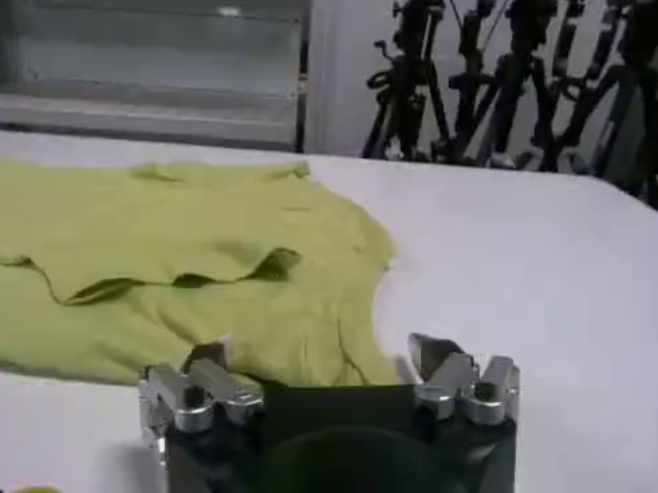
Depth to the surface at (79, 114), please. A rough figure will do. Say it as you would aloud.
One thousand seven millimetres
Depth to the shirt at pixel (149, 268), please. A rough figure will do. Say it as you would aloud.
Two hundred eighty-three millimetres
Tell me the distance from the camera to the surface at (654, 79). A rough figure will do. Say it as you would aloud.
One thousand seventy-two millimetres
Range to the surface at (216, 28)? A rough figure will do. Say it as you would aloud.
One thousand two hundred fifty-six millimetres
